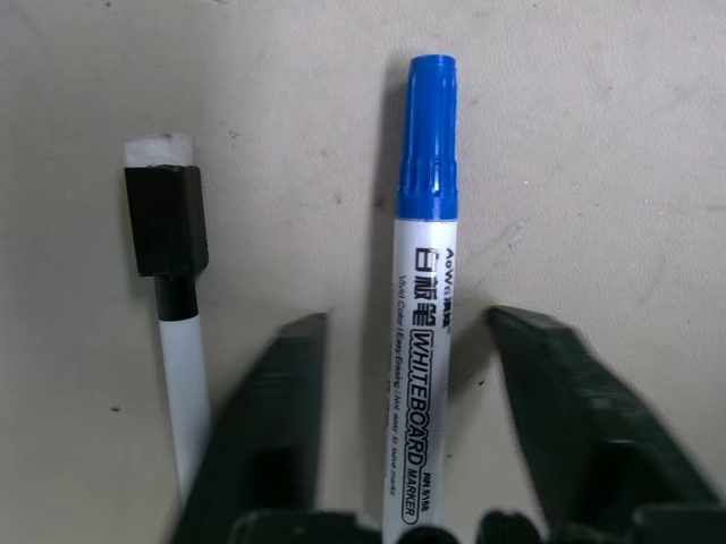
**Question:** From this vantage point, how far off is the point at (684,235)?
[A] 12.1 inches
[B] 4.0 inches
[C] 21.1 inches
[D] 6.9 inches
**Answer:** B

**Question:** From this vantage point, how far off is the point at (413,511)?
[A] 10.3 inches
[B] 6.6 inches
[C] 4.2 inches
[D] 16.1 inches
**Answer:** C

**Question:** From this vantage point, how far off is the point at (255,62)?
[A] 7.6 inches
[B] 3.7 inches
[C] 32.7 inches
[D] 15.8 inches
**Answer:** B

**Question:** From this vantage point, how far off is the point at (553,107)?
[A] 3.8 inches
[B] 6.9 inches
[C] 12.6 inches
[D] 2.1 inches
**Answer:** A

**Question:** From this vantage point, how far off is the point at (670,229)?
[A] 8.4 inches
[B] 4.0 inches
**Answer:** B

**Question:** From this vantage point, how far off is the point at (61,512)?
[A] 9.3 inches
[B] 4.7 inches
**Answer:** B

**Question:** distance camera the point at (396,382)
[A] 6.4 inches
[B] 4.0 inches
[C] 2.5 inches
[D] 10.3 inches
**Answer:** B

